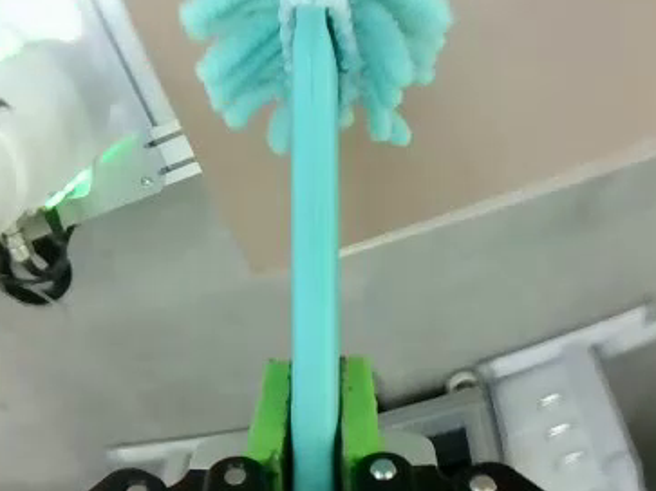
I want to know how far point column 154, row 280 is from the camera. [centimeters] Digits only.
161.5
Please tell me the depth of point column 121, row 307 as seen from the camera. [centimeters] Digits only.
165.9
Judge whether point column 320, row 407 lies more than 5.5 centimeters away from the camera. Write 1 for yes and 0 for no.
1
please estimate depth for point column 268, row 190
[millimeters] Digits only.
480
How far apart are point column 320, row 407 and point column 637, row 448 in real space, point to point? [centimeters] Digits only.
201.4
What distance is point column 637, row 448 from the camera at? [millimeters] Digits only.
1791
